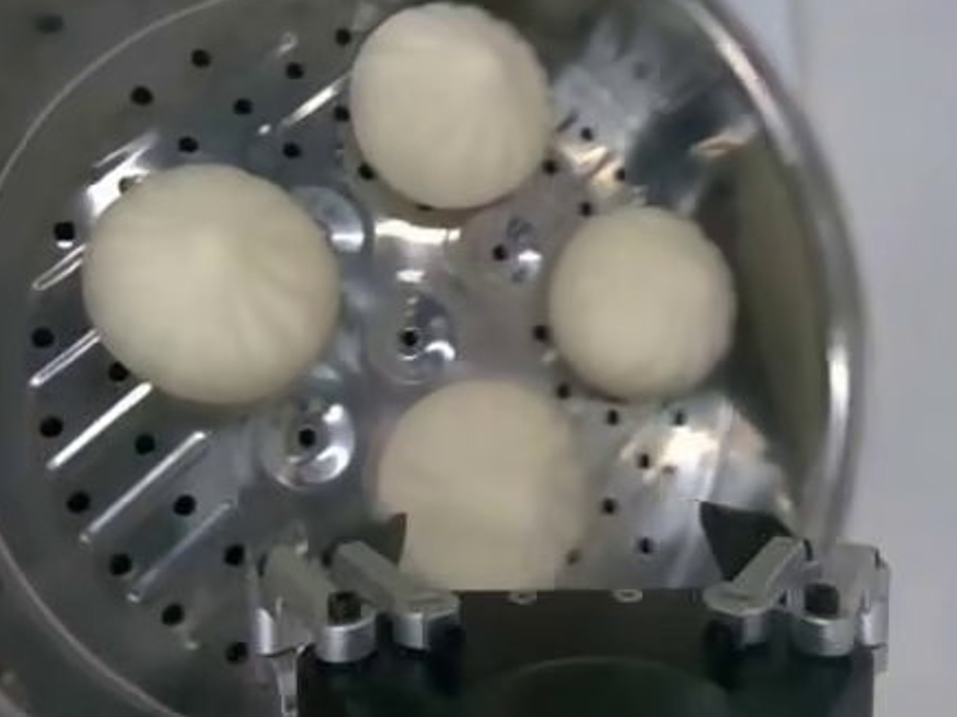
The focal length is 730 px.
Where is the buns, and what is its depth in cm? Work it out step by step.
Pixel: (454, 104)
Edges: (430, 3), (470, 206)
Span in the image = √((470 - 430)² + (206 - 3)²) = 207 px
Actual span ≈ 7.2 cm
Distance = focal length · actual span / span in the image = 730 · 7.2 / 207 = 25.4 cm
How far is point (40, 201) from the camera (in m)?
0.231
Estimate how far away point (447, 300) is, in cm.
27.3
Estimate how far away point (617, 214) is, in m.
0.281
